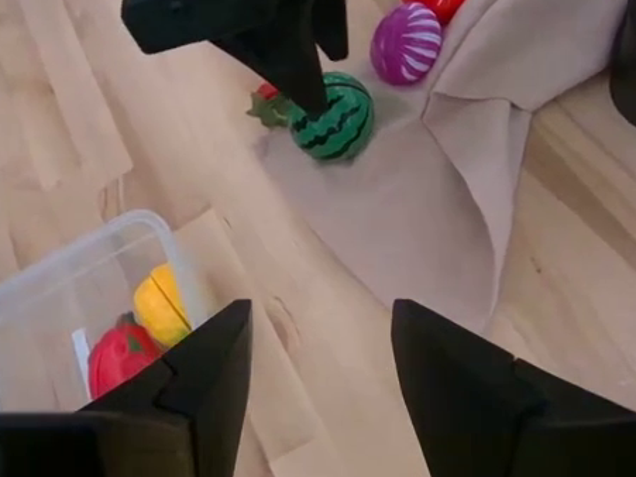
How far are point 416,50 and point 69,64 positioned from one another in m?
0.35

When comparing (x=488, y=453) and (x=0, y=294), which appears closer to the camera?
(x=488, y=453)

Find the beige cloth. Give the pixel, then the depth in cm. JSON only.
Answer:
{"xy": [501, 137], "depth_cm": 32.0}

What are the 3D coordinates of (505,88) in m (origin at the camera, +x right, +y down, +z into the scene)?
(0.132, -0.106, 0.333)

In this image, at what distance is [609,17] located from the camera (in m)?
0.30

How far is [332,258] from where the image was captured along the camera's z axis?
0.34 meters

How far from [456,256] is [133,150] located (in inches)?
11.43

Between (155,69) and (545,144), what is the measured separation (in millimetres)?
341

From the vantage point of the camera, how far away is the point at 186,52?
16.70 inches

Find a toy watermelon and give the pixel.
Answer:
[333, 116]

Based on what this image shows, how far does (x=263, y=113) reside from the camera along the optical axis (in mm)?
363

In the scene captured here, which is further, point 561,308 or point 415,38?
point 415,38

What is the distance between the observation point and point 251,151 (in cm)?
37.8

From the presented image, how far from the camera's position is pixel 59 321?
1.214 feet

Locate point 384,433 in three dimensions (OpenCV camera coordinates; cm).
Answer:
(4.2, 12.7, 29.9)

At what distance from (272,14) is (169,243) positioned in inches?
6.48

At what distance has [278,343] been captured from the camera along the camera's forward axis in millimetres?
329

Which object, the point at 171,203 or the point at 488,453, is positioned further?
the point at 171,203

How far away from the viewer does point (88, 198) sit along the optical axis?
40.0 centimetres
